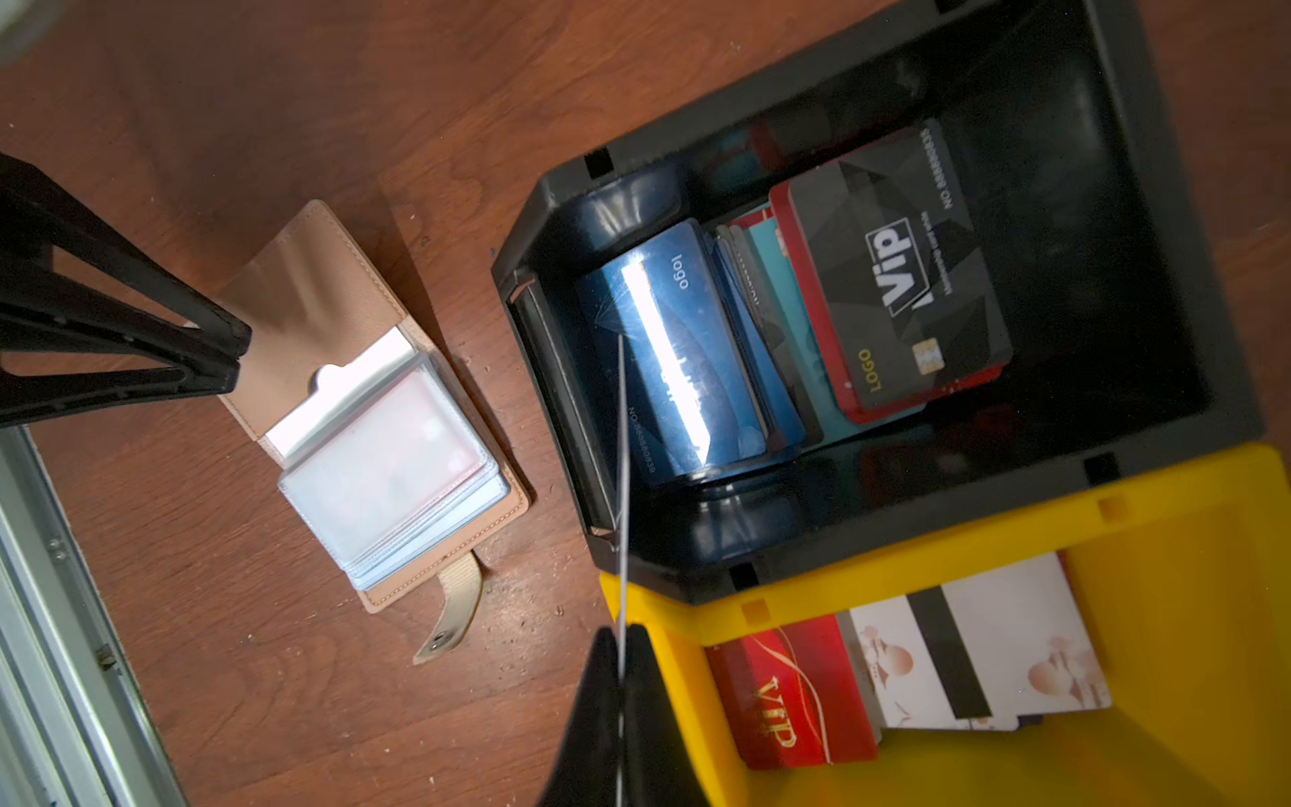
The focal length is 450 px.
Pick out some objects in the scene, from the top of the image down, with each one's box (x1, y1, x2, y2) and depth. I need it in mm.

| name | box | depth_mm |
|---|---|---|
| black plastic bin | [493, 0, 1263, 603] | 127 |
| black card | [789, 120, 1012, 410] | 161 |
| red card | [769, 182, 1003, 425] | 170 |
| beige leather card holder | [218, 200, 531, 660] | 224 |
| blue card | [576, 220, 767, 485] | 177 |
| black card | [715, 225, 823, 446] | 172 |
| blue card | [714, 241, 806, 452] | 172 |
| white card | [265, 327, 418, 463] | 224 |
| white card | [942, 553, 1111, 715] | 163 |
| white card | [849, 597, 958, 728] | 181 |
| red card | [707, 615, 877, 770] | 186 |

